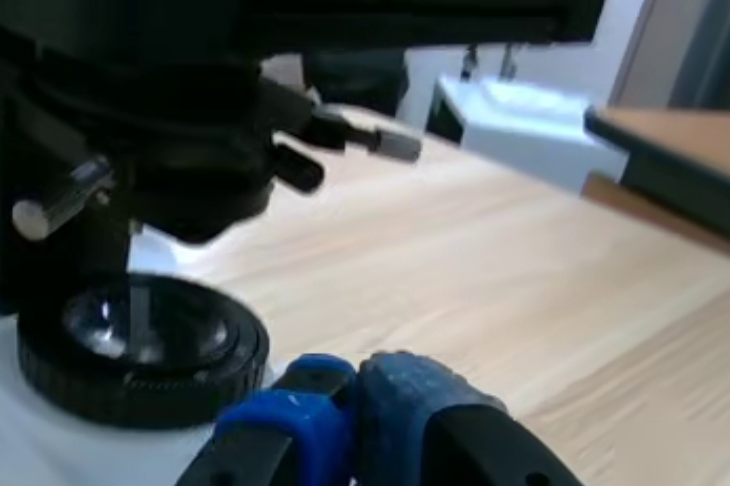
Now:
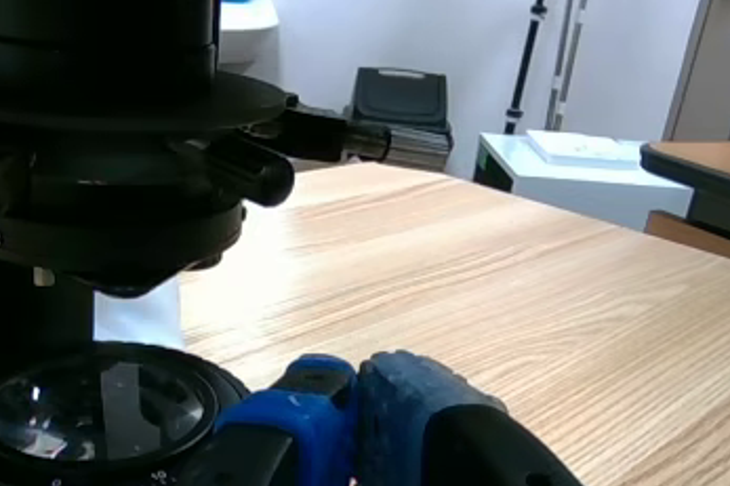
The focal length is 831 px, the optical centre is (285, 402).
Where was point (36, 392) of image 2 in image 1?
[106, 307]
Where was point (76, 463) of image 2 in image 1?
[136, 364]
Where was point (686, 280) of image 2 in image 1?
[611, 242]
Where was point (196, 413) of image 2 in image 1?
[221, 335]
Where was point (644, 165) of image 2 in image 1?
[587, 128]
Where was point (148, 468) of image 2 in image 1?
[191, 370]
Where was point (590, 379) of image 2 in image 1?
[517, 325]
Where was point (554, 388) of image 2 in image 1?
[486, 330]
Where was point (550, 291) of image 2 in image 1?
[490, 244]
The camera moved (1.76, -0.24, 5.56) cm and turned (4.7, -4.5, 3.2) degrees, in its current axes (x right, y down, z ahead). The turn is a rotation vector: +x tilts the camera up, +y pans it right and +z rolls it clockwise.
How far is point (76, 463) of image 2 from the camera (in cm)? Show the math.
Same point in image 1: (136, 364)
Lens distortion: small
Corrected for the turn = (136, 364) rotated by (-4.7, 4.5, -3.2) degrees = (203, 439)
Disparity in x = 203 - 76 = 127 px
Pixels from centre = 203 - 285 = -82 px
Depth = (focal length * move right - pixels from centre * move ahead) / disparity = (831 * 1.76 - (-82) * 5.56) / 127 = (1462.56 - (-455.92)) / 127 = 1918.48 / 127 = 15.1 cm
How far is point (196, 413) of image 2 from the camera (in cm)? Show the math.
Same point in image 1: (221, 335)
Lens distortion: small
Corrected for the turn = (221, 335) rotated by (-4.7, 4.5, -3.2) degrees = (285, 405)
Disparity in x = 285 - 196 = 89 px
Pixels from centre = 285 - 285 = 0 px
Depth = (focal length * move right - pixels from centre * move ahead) / disparity = (831 * 1.76 - 0 * 5.56) / 89 = (1462.56 - 0) / 89 = 1462.56 / 89 = 16.4 cm
